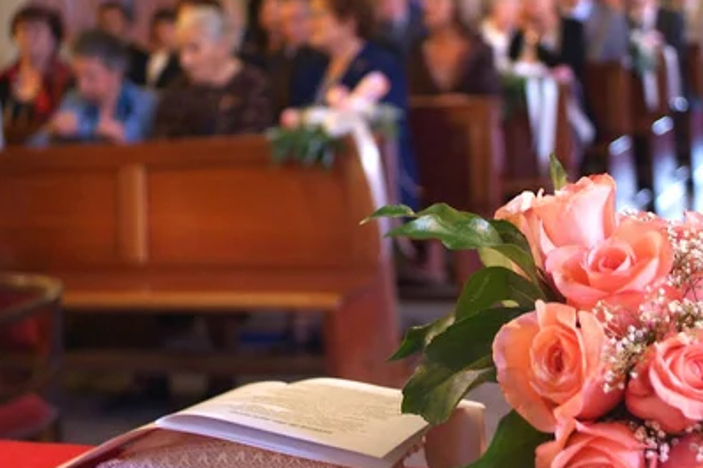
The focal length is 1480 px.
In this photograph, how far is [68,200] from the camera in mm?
5263

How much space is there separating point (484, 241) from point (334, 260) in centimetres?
355

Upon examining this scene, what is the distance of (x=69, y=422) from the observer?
5023 mm

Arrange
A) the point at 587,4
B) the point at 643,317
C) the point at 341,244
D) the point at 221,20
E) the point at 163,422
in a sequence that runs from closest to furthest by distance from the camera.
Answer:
the point at 643,317 < the point at 163,422 < the point at 341,244 < the point at 221,20 < the point at 587,4

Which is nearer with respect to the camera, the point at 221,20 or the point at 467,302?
the point at 467,302

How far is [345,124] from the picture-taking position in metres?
4.77

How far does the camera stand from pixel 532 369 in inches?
45.4

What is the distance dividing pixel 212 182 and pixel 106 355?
0.71 m

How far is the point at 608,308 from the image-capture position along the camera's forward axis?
117 centimetres

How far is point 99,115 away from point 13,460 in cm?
437

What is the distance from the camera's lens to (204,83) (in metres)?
5.69

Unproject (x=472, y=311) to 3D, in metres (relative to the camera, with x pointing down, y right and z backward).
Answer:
(0.07, 0.11, -1.28)

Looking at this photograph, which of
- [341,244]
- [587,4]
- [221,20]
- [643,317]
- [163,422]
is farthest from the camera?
[587,4]

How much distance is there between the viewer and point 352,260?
4.76 meters

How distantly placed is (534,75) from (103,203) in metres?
3.00

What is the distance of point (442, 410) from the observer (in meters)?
1.23

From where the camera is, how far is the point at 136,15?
12121 mm

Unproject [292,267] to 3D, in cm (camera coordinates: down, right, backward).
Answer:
(11, -20, -489)

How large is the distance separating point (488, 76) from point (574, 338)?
20.3ft

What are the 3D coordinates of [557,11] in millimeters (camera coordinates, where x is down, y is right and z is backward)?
(-1330, 1230, -8792)

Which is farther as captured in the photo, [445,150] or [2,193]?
[445,150]

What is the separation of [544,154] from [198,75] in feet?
6.86

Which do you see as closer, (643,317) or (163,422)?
(643,317)
